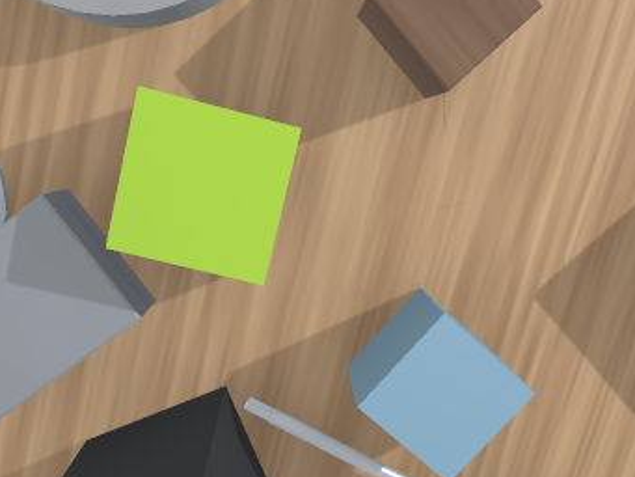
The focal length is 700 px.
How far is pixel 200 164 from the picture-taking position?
19.9 centimetres

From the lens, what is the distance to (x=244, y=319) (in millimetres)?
253

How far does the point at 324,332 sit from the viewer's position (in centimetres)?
25.5

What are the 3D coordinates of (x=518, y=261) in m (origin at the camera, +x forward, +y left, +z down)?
(0.255, -0.073, 0.009)

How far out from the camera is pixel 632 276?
0.257 m

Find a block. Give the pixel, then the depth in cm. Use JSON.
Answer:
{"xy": [202, 187], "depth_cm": 20.0}

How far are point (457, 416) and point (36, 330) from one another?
13.6 centimetres

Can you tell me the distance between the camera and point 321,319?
0.254 m

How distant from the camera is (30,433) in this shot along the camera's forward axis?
0.255m

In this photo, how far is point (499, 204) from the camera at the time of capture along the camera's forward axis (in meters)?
0.252

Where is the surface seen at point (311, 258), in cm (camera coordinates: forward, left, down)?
(25.1, 0.2, 0.7)

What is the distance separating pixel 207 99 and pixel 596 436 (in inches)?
7.51

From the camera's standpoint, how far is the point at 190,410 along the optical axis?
9.53 inches
